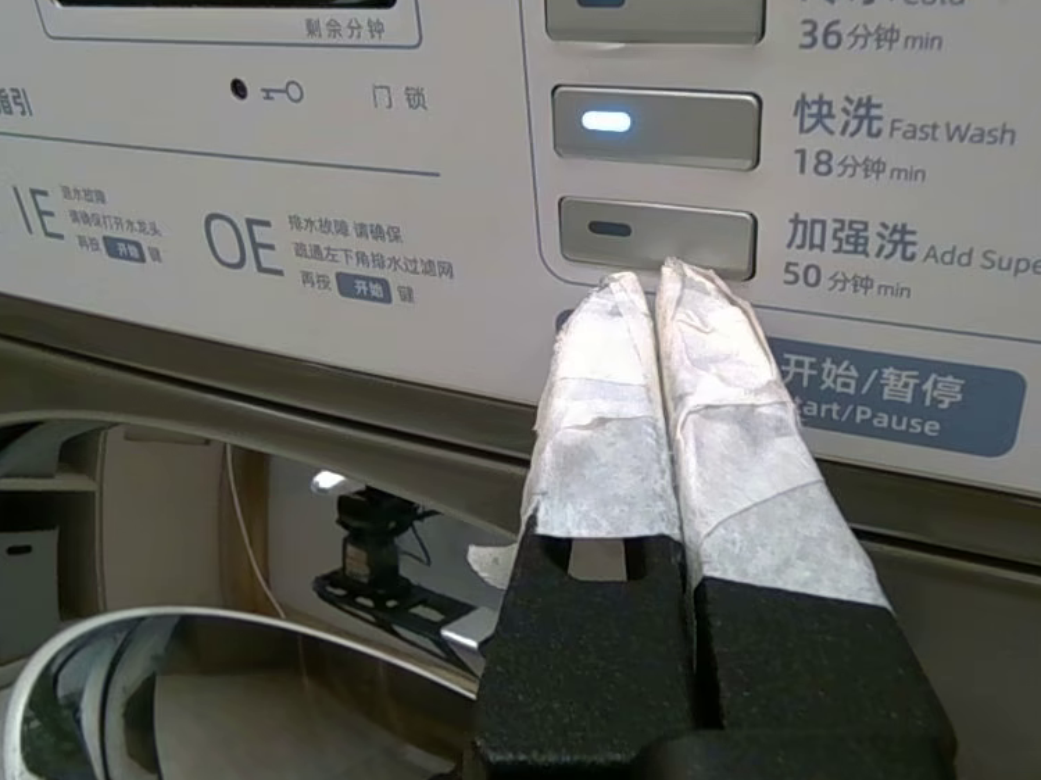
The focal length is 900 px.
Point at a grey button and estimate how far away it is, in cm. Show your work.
Location: (614, 0)
Opposite edges: (546, 2), (764, 2)
Size in the image = 764 − 546 = 218 px
True size ≈ 3.0 cm
Depth = focal length × true size / size in the image = 900 × 3.0 / 218 = 12.4 cm
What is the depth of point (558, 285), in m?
0.144
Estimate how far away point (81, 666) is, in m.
0.403
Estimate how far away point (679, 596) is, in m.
0.080
